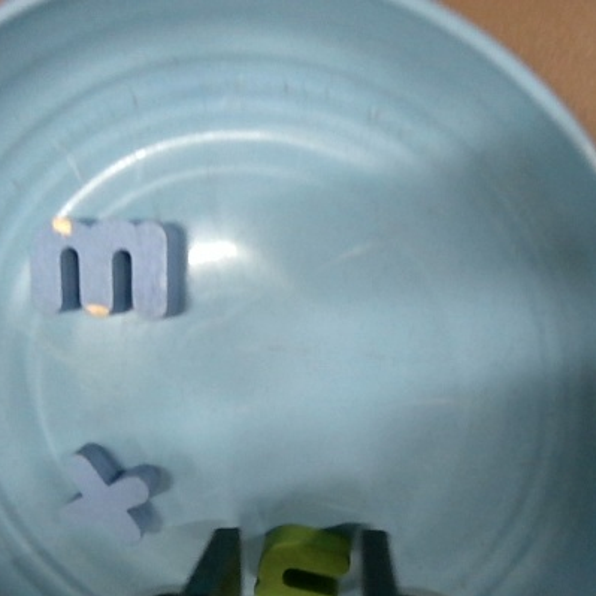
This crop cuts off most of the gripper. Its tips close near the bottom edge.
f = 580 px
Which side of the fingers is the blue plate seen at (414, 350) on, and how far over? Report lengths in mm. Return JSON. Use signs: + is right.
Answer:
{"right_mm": 31}
